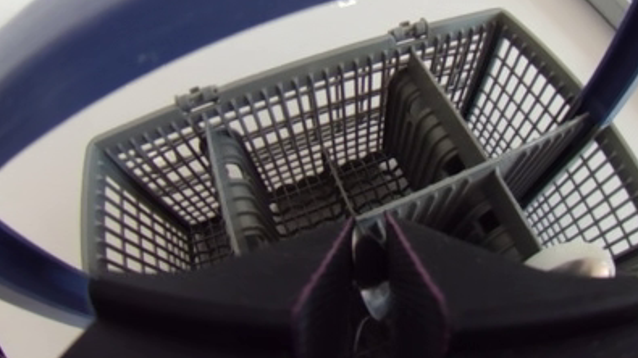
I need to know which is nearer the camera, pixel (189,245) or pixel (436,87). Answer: pixel (436,87)
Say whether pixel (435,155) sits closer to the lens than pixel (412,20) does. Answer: Yes
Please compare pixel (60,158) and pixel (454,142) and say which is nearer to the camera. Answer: pixel (454,142)
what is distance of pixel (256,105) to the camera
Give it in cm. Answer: 16
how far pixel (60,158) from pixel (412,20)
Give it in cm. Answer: 37
